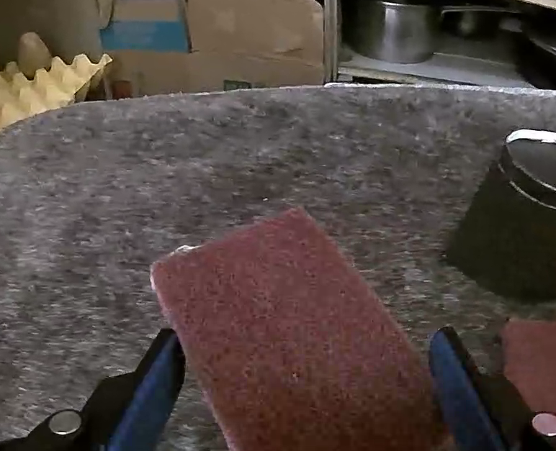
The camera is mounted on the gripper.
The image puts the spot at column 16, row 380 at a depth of seventeen centimetres.
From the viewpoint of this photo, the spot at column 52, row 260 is twenty-three centimetres away.
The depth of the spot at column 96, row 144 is thirty centimetres.
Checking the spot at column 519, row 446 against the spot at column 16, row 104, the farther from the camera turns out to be the spot at column 16, row 104.
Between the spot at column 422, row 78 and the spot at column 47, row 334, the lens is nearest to the spot at column 47, row 334.
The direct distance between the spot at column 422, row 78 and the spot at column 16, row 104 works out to sixty-seven centimetres.
